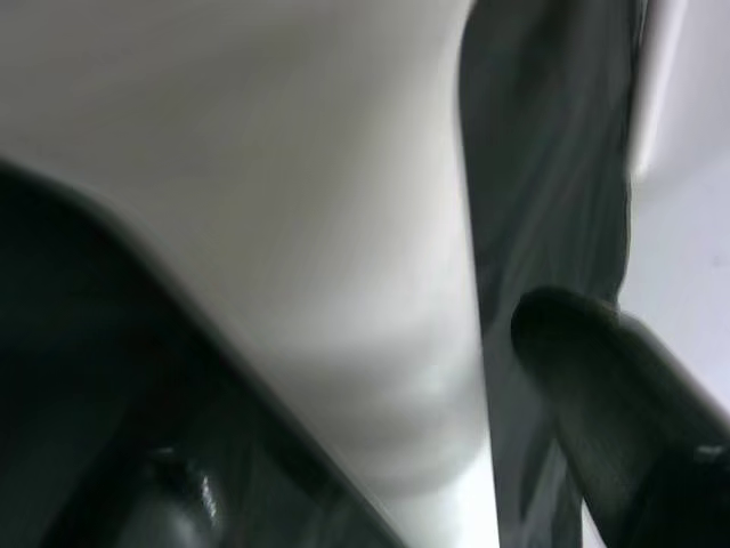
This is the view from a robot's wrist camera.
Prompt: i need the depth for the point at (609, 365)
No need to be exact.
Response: About 3 inches.

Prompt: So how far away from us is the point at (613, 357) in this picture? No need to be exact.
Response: About 3 inches.

